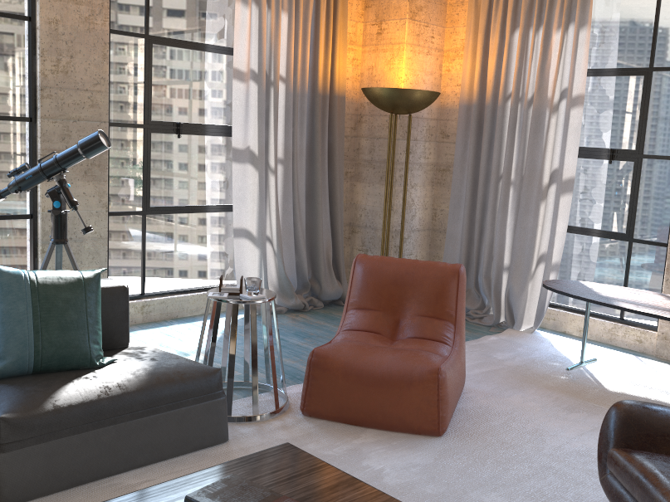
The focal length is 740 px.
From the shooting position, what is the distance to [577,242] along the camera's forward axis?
5770mm

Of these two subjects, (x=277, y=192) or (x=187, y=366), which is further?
(x=277, y=192)

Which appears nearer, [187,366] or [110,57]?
[187,366]

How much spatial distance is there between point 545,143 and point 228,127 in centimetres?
246

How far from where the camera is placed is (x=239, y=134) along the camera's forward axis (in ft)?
18.6

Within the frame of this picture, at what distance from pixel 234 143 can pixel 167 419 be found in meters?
2.89

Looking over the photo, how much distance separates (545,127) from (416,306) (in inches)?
87.5

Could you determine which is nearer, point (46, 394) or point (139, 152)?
point (46, 394)

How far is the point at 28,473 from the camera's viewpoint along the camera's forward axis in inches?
111

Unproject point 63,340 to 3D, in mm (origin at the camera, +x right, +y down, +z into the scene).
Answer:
(-1145, 379, 3150)

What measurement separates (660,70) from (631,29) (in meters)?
0.40

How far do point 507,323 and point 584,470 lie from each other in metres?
2.50

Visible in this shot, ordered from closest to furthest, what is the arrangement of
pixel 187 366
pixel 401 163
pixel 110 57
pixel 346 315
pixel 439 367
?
pixel 187 366
pixel 439 367
pixel 346 315
pixel 110 57
pixel 401 163

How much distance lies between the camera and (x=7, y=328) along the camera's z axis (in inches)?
121

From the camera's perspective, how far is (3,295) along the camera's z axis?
3127 millimetres

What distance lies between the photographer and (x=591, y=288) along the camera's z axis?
490 cm

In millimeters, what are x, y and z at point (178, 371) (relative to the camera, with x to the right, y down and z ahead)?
(-703, 540, 3329)

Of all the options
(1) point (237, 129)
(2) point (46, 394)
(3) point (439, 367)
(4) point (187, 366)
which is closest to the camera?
(2) point (46, 394)

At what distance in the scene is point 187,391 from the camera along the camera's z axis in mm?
3281

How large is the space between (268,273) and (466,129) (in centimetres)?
207

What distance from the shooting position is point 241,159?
5.71m

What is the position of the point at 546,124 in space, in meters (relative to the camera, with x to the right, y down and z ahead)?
(1.62, -0.97, 5.59)

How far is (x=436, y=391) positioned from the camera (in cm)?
360
